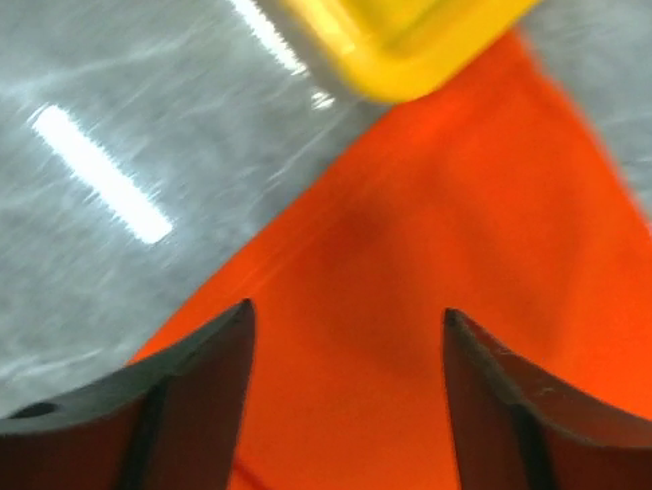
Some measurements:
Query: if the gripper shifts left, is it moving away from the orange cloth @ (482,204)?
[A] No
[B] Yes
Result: B
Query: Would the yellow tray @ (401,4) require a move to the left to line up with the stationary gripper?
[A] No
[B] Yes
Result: B
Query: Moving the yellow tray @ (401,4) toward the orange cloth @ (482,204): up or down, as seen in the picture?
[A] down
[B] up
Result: A
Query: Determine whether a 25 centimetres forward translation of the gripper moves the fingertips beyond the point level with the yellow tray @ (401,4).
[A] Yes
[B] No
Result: A
